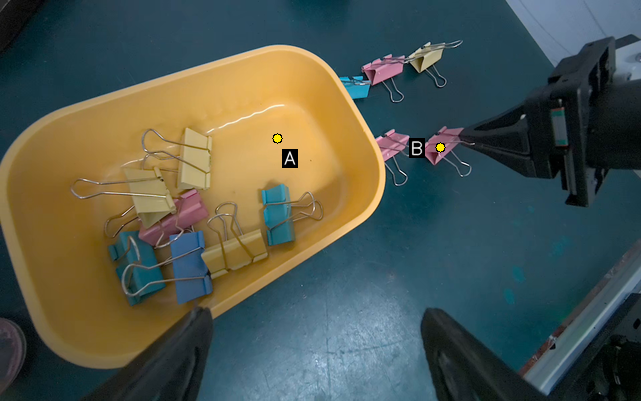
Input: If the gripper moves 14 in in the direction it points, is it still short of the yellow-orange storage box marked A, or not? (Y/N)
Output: N.
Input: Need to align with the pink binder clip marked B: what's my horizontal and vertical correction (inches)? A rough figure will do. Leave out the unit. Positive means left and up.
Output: [-6, 1]
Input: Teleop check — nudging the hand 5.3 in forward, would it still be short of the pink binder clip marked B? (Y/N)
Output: Y.
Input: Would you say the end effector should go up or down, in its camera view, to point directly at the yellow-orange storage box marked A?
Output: up
